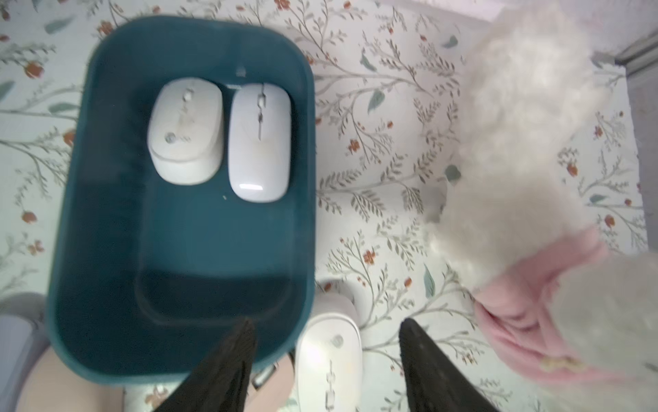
Query: To have a horizontal scan of the image reach the white mouse located at (259, 126) before the plush toy located at (567, 298), should it begin at the left or right edge?
Options: left | right
Result: left
Query: Working right-to-left across the frame, which of the white mouse located at (259, 126) and the plush toy located at (567, 298) gets handled last, the white mouse located at (259, 126) or the plush toy located at (567, 298)?
Options: the white mouse | the plush toy
Result: the white mouse
